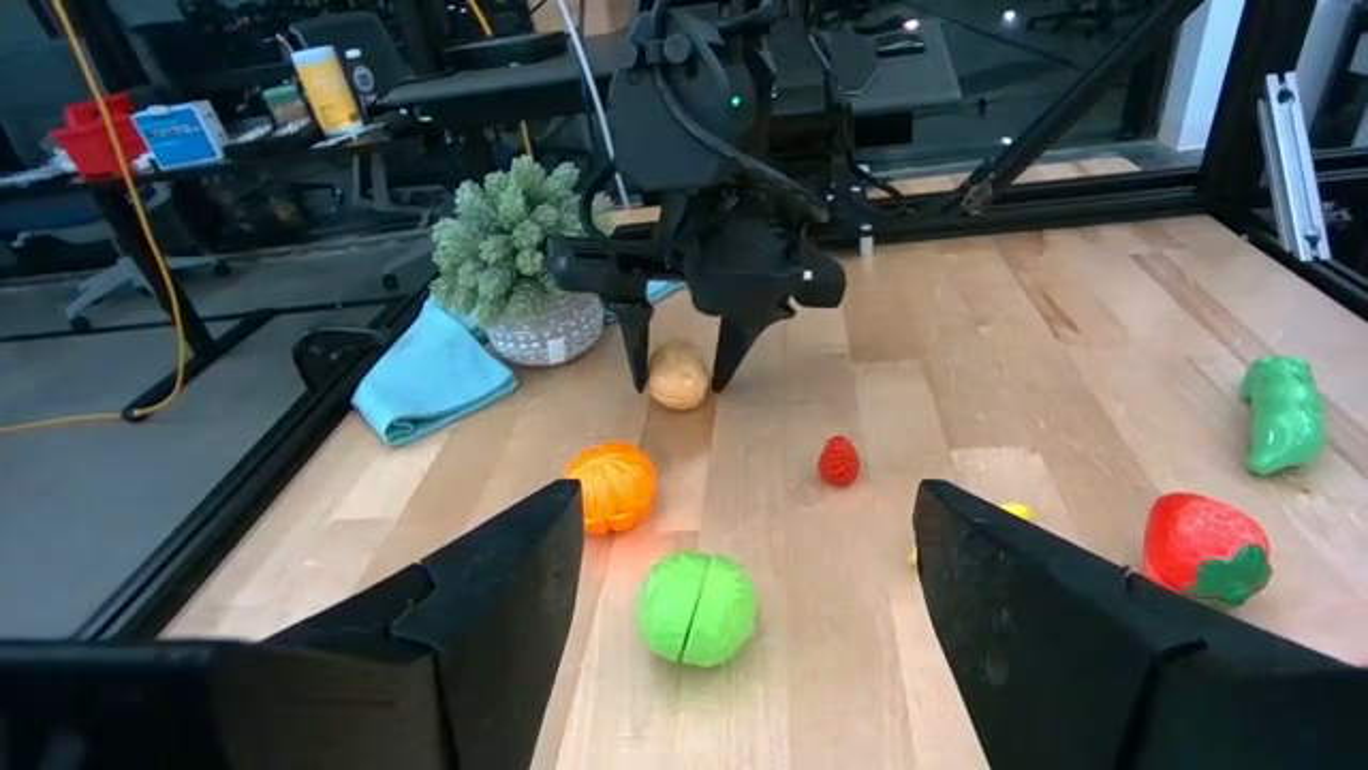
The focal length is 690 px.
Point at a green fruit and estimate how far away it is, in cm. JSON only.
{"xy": [700, 602], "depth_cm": 28.5}
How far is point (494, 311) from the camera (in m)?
0.48
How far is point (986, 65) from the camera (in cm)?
326.6
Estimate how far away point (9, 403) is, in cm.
259.8
